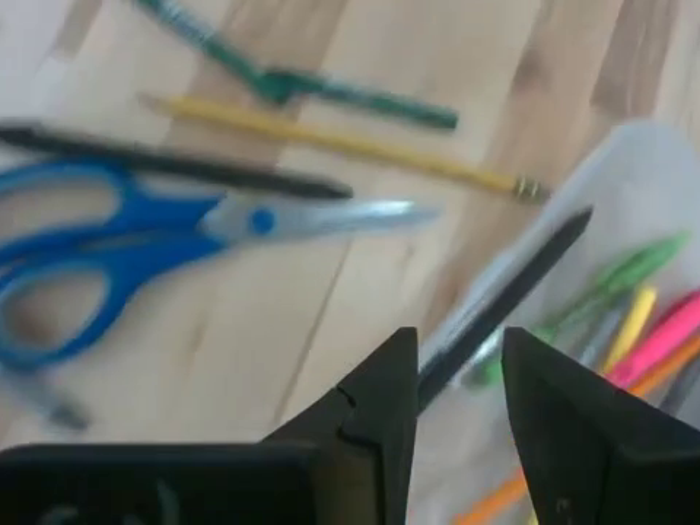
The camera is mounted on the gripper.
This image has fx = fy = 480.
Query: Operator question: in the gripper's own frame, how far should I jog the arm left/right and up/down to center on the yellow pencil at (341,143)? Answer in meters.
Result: Move the gripper 0.044 m to the left and 0.032 m up.
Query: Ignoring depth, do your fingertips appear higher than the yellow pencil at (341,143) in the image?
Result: No.
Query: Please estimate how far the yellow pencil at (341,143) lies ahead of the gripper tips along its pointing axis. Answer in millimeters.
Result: 126 mm.
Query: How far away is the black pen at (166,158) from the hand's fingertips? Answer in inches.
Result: The gap is 6.1 in.
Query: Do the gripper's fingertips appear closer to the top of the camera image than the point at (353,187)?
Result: No.
